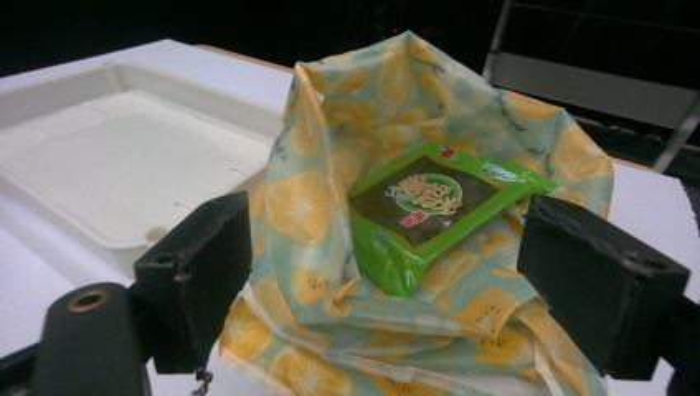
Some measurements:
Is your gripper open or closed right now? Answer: Open
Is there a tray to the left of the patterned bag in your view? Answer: Yes
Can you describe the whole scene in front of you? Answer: A fabric-like bag printed with yellow citrus fruit stands open on a white surface, with a green and dark packet resting in it. An empty off-white tray sits to the left, and my black gripper jaws are visible on either side. The background is dark.
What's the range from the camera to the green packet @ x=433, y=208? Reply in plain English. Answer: Relative to the camera, the green packet @ x=433, y=208 sits at a depth of 27 cm.
